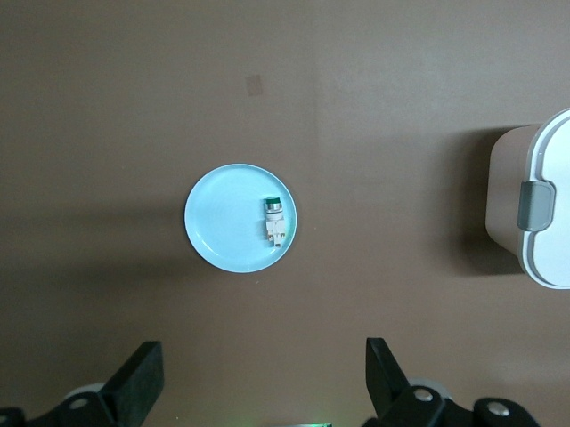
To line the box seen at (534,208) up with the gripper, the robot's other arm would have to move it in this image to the left.
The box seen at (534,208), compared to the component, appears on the right side in the image.
